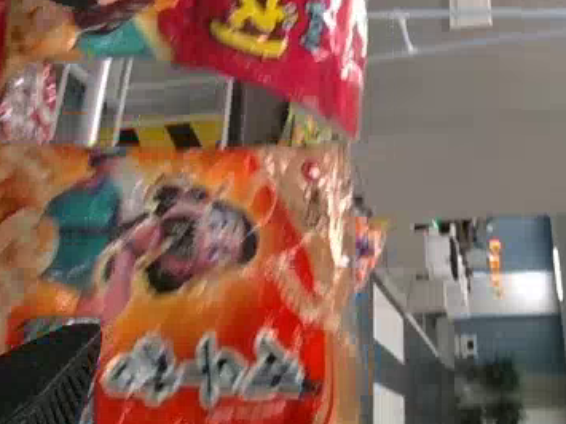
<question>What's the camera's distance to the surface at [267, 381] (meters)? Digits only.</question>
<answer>0.306</answer>
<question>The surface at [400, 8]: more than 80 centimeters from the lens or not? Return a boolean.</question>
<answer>True</answer>
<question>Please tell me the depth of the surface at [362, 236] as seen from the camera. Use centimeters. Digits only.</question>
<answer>153.1</answer>
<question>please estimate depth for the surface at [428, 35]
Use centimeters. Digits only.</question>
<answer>169.9</answer>
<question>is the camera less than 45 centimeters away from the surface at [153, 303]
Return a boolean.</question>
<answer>True</answer>
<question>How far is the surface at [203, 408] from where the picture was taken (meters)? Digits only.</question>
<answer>0.303</answer>
